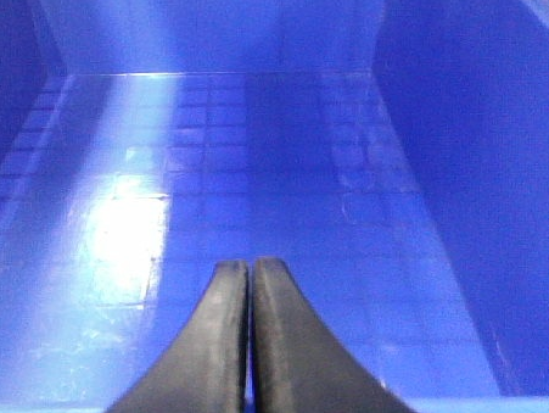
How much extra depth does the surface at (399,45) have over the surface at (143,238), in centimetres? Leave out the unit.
7.1
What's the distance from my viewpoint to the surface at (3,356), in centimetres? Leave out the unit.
31.1
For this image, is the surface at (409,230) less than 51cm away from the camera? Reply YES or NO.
YES
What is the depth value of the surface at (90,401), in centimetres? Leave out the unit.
29.0
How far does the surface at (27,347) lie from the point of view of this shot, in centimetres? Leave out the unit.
30.8
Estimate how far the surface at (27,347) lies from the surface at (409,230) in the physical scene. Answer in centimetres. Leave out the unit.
24.0
